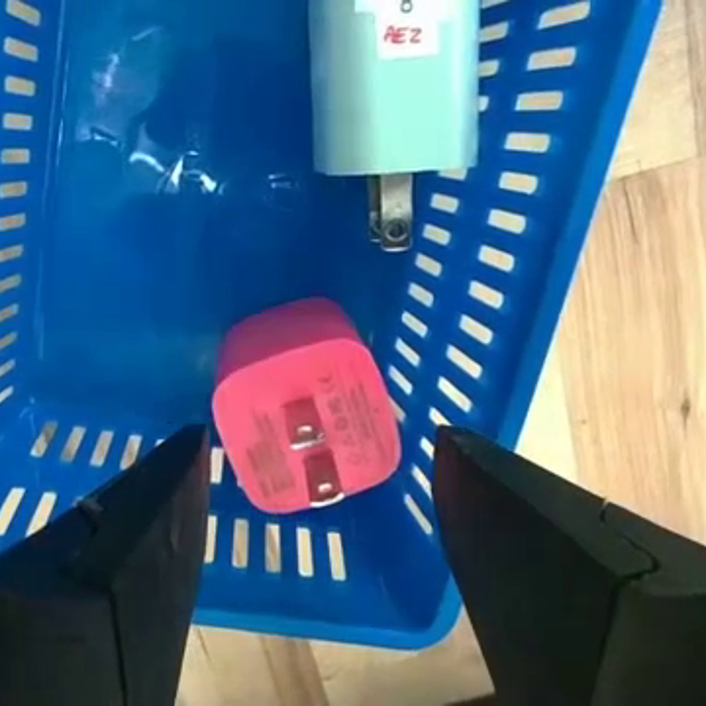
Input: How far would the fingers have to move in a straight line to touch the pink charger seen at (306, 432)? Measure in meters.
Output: 0.019m
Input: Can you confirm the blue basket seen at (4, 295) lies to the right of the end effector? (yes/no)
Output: no
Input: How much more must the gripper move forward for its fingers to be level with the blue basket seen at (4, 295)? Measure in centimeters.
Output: 4.0cm
